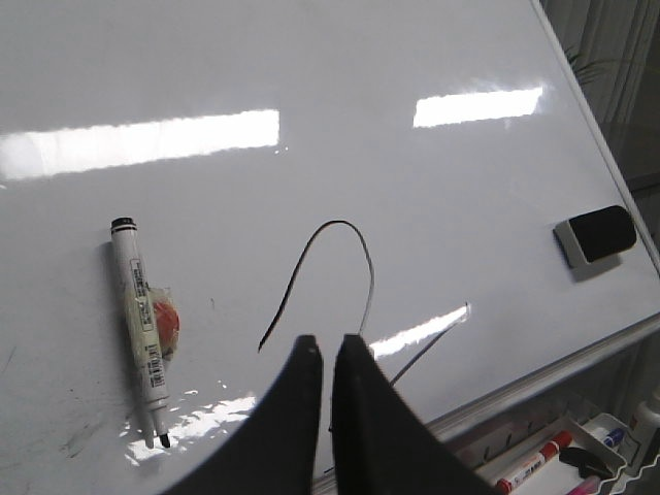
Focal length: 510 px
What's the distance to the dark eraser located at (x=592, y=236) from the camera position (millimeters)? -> Measured from the camera, the dark eraser located at (x=592, y=236) is 566 mm away.
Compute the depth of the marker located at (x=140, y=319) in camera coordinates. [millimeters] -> The camera sees the marker located at (x=140, y=319) at a depth of 301 mm.
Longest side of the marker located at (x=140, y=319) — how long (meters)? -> The longest side of the marker located at (x=140, y=319) is approximately 0.138 m.
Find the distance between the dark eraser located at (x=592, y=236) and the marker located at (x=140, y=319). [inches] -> The vector from the dark eraser located at (x=592, y=236) to the marker located at (x=140, y=319) has a length of 19.0 in.
